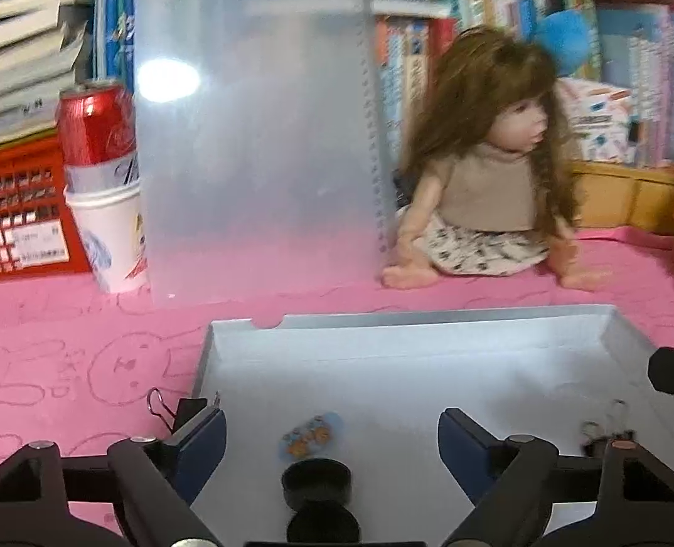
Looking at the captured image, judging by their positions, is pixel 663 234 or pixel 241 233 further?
pixel 663 234

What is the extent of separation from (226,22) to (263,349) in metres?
0.29

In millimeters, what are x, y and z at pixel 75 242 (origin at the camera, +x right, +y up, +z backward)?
(-262, 35, -420)

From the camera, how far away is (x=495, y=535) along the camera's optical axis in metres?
0.06

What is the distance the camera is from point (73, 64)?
340 millimetres

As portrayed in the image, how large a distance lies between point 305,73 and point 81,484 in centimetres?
39.5

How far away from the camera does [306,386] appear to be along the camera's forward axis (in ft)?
0.94

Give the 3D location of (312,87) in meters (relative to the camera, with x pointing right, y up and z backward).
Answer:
(-0.022, 0.171, -0.406)

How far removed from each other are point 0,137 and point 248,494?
0.38m

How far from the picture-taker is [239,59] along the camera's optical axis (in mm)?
384

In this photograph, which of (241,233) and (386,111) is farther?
(386,111)

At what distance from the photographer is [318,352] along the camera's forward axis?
12.13 inches

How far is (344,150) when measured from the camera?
0.42 meters

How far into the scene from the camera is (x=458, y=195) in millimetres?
430

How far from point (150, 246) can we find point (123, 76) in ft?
0.55

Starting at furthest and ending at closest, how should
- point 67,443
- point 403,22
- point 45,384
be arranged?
point 403,22 → point 45,384 → point 67,443

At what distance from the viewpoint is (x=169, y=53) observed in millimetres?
363

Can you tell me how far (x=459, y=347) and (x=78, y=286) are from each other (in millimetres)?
349

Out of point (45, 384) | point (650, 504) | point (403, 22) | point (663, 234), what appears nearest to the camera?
point (650, 504)

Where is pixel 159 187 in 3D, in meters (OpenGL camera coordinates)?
(-0.150, 0.074, -0.372)

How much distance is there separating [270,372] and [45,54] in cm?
34.4

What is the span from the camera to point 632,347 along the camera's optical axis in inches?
11.68

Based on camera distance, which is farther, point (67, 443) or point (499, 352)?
point (499, 352)
